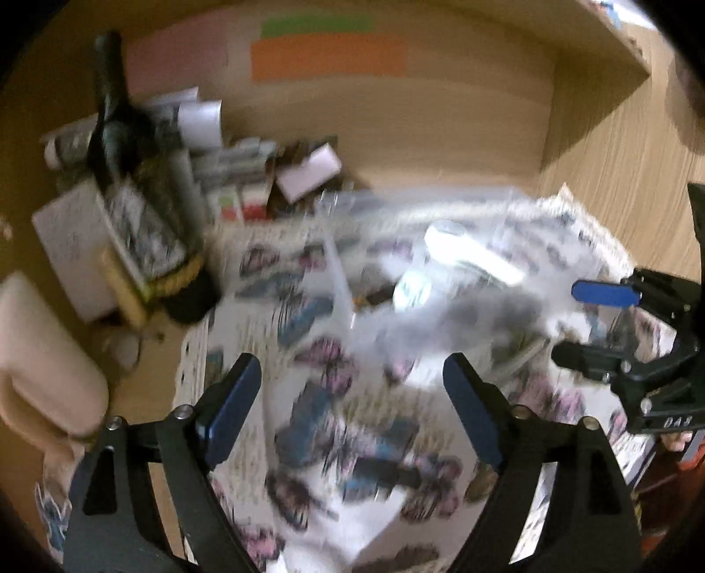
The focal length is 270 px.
Could you estimate how far pixel [521, 154] is from the camera, in centimeters? 39.4
Work out how far pixel [317, 408] is from the camera's viewpoint. Measure in centimeters. 17.2
Say the depth of pixel [551, 247]. Measure in centimeters. 31.3
Which of pixel [402, 511] and pixel [484, 124] is the camera farther from? pixel [484, 124]
Depth-wise, which is further back, pixel [225, 131] or pixel [429, 437]? pixel [225, 131]
